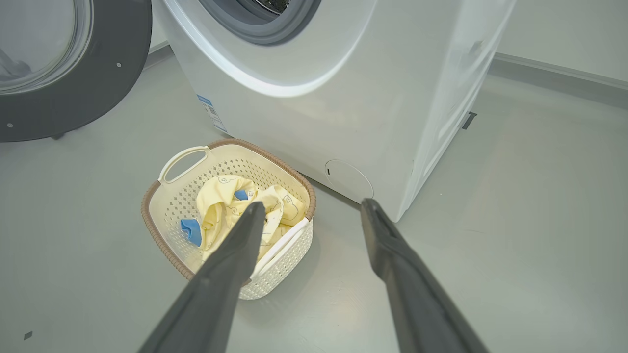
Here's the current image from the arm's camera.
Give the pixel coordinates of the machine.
(344, 97)
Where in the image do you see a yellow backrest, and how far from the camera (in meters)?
This image doesn't seem to have a yellow backrest in it.
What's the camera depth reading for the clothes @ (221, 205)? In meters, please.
0.493 m from the camera.
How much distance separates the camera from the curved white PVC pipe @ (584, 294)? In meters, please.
This image doesn't seem to have a curved white PVC pipe in it.
